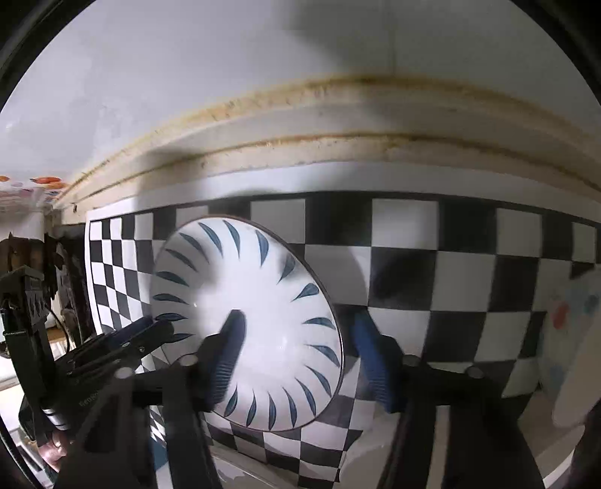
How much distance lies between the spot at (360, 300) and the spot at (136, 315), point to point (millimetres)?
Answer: ~278 mm.
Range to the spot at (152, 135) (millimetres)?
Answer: ~139 mm.
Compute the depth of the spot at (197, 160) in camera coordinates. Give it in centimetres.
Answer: ~17.5 cm.
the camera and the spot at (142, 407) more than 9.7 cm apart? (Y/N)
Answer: N.
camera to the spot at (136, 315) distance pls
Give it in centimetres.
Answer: ~24.4 cm.
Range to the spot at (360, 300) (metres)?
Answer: ~0.138 m.
